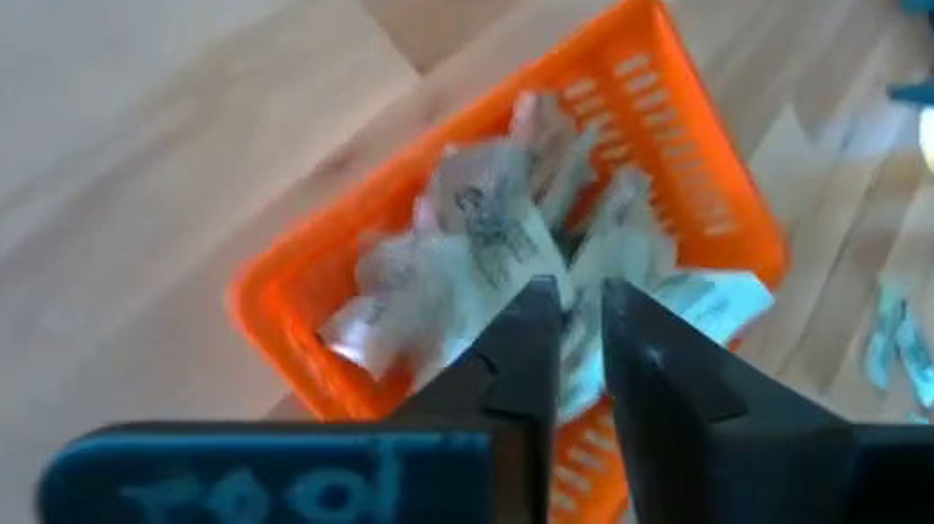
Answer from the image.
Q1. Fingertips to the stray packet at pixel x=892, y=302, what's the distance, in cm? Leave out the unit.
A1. 34.4

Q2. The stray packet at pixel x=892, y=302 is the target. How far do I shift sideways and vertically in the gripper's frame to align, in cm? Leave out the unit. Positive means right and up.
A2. 22.0, -12.8

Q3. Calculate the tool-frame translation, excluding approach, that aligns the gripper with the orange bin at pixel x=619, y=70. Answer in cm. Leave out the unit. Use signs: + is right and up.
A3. 2.0, 3.1

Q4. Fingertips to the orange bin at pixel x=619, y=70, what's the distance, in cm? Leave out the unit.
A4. 11.9

